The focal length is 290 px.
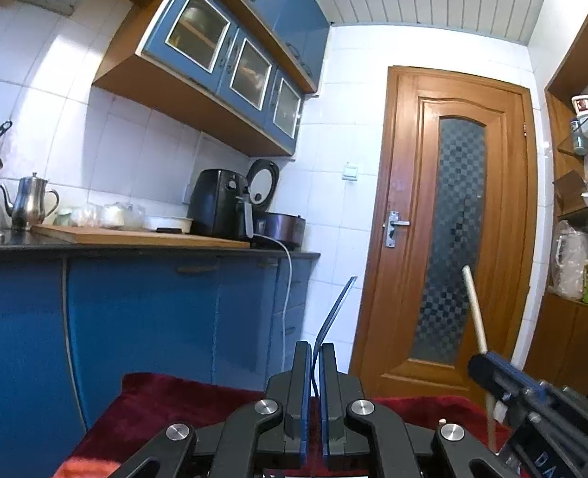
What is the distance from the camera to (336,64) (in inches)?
61.38

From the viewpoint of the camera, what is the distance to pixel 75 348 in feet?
1.308

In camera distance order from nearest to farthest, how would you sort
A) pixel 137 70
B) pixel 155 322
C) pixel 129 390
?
pixel 129 390
pixel 155 322
pixel 137 70

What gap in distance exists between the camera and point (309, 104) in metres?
1.607

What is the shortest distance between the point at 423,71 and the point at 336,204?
969 mm

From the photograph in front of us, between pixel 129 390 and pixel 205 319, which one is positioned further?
pixel 205 319

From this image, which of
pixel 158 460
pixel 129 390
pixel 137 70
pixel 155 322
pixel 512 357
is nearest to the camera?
pixel 158 460

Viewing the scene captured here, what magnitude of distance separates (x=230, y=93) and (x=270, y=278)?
760 millimetres

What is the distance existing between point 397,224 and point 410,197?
152 mm

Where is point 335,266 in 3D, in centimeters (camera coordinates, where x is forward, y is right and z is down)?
(148.2, 21.6, 14.3)

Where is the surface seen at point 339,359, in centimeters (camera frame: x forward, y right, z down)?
(142.9, 23.9, 64.3)

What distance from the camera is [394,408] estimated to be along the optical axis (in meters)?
0.371

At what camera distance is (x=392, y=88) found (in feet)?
4.600

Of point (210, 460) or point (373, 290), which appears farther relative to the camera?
point (373, 290)

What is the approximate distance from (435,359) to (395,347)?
226mm

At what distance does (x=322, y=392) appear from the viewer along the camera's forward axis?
0.085 meters

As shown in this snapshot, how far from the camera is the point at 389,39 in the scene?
4.712 feet

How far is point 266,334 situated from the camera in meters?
1.135

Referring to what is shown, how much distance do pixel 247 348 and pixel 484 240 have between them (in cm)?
119.1

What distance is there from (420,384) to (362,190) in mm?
1051

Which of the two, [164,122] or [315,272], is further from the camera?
[315,272]

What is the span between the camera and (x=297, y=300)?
1397 mm

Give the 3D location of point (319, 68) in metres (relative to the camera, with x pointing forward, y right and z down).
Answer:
(1.532, 0.130, -1.054)
